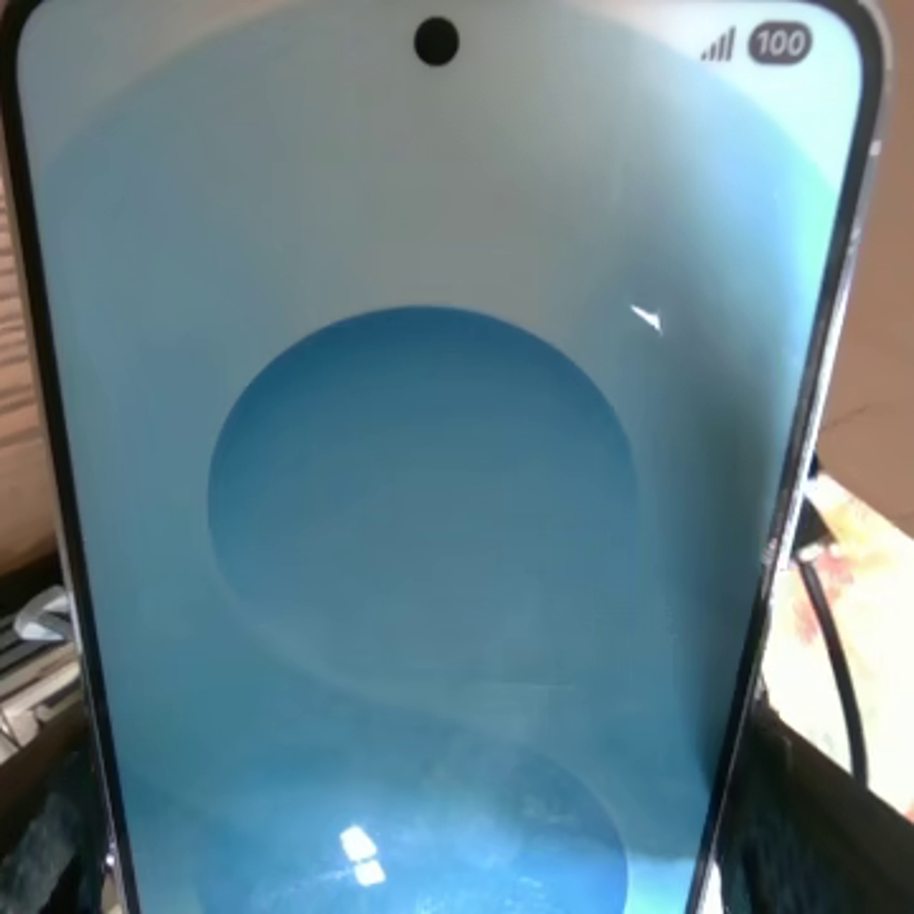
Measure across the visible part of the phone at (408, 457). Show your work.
Real size ~ 7.3 cm
Endpoints: (54, 457), (808, 457)
Size in the image = 808 - 54 = 754 px
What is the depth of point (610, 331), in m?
0.074
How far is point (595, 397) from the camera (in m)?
0.076
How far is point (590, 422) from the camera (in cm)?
7.7
